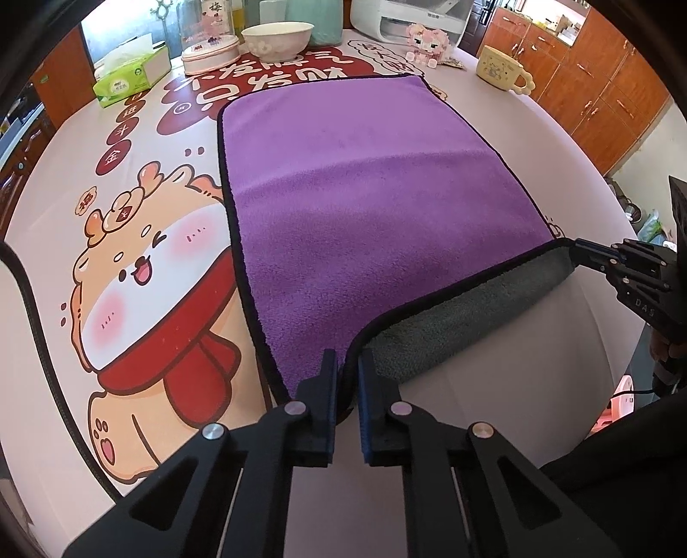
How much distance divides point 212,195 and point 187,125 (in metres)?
0.136

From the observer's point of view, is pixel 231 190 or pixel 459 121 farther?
pixel 459 121

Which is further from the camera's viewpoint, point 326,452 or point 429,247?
point 429,247

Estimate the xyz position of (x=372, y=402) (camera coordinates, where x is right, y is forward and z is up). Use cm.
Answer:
(1.0, 8.1, -3.6)

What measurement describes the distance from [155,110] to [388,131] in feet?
1.040

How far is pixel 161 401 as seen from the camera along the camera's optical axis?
126 mm

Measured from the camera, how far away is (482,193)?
0.209 meters

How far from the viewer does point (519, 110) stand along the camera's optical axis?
0.338 metres

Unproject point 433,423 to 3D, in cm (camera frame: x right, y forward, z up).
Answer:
(2.7, 6.7, -3.9)

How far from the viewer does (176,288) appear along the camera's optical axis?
0.153m

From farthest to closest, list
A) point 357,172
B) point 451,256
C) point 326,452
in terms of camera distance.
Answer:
point 357,172 > point 451,256 > point 326,452

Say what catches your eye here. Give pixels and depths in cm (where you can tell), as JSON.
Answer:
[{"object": "purple towel", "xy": [360, 193], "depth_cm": 18.8}, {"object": "tissue box", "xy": [128, 77]}, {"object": "white bowl", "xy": [279, 38]}, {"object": "grey underside", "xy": [464, 317], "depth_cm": 15.0}]

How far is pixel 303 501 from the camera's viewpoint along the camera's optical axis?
11.6 centimetres

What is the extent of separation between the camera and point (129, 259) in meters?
0.155

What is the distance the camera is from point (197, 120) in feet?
0.720

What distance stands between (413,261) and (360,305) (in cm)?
4.8

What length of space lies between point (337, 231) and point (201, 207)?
0.110 meters

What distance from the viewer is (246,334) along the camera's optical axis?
14.9 cm
